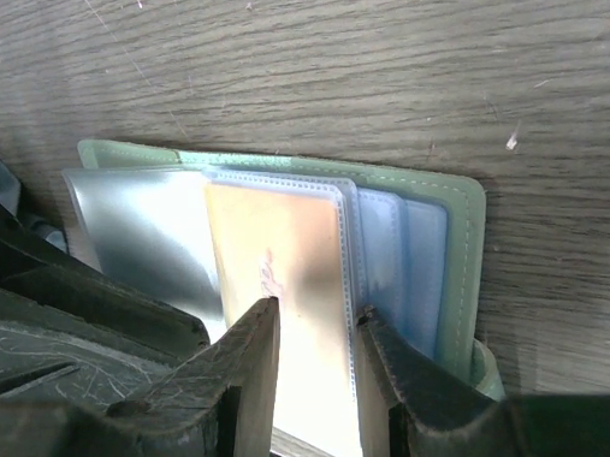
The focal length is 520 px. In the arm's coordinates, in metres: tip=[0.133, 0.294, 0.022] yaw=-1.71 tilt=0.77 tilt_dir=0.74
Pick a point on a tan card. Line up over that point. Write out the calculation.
Tan card: pixel (273, 227)
Going straight down, the gripper lands at: (324, 310)
Gap right in the image ≈ -0.017 m
Gap up in the image ≈ 0.022 m
Image right, in the arm's axes = (cos(yaw), sin(yaw)) = (cos(-1.71), sin(-1.71)) = (-0.139, -0.990)
Image up, in the arm's axes = (-sin(yaw), cos(yaw)) = (0.990, -0.139)
Move = gap right × image right + gap up × image up = -0.017 × (-0.139, -0.990) + 0.022 × (0.990, -0.139) = (0.024, 0.014) m
Goal = tip + move = (0.133, 0.294) + (0.024, 0.014) = (0.157, 0.308) m
Distance to move = √(0.024² + 0.014²) = 0.028 m
Lined up already (within 0.02 m)? 0.028 ≥ 0.02, so no
